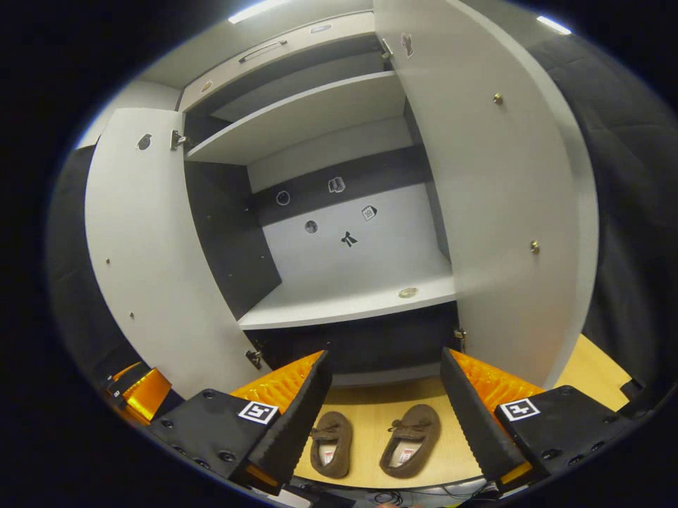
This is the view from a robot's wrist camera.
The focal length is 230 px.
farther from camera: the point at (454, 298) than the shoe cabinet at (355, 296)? No.
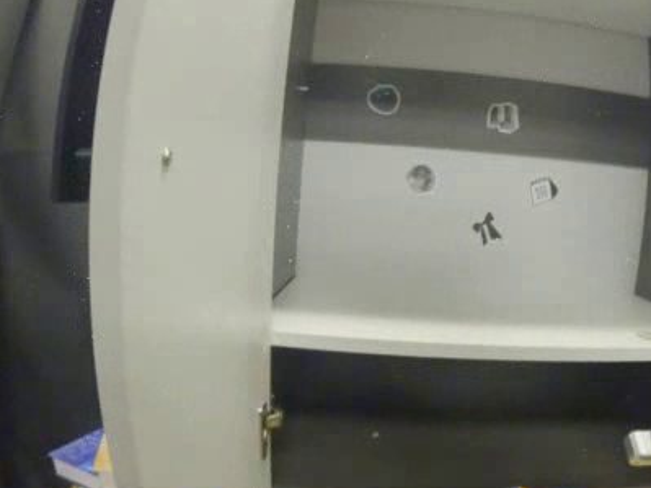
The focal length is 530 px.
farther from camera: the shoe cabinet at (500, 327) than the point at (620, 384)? No.
